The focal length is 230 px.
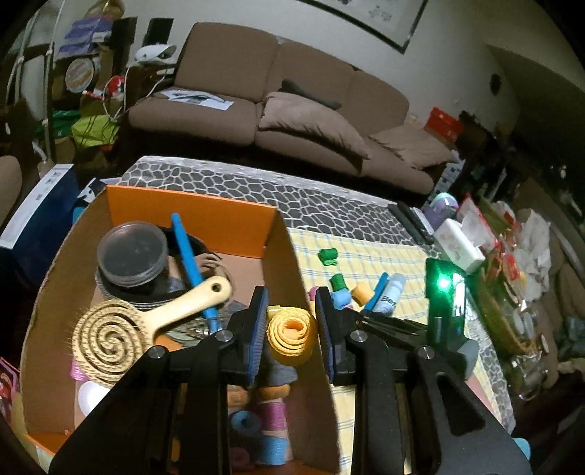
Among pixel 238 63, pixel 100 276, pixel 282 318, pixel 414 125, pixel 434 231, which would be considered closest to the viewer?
pixel 282 318

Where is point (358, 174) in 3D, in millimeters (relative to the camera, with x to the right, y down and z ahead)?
(354, -314, 1107)

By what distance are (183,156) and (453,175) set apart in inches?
89.49

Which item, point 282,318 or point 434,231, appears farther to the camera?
point 434,231

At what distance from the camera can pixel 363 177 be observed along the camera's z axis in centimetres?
113.9

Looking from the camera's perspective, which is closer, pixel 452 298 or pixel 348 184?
pixel 452 298

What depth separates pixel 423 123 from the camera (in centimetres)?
185.2

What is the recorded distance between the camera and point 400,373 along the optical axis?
0.209 feet

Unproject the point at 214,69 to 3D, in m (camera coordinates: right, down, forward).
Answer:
(-0.482, -1.041, 1.079)

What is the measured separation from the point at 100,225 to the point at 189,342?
184 mm

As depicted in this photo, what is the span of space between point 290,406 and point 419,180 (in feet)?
4.86

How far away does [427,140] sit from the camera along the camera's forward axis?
4.427ft

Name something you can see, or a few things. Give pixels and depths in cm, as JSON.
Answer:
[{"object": "open cardboard box", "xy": [285, 234], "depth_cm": 26.4}, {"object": "yellow roll", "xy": [291, 334], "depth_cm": 10.4}, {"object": "round hairbrush", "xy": [110, 338], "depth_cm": 14.1}, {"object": "dark jar", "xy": [132, 254], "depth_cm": 19.2}, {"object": "blue stick", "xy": [192, 265], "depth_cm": 22.5}]

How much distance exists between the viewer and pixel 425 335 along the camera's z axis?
0.543ft

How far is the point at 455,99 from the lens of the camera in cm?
166.2

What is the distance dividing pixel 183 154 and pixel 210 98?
33.5cm

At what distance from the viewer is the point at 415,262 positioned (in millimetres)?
487

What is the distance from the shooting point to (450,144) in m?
1.70
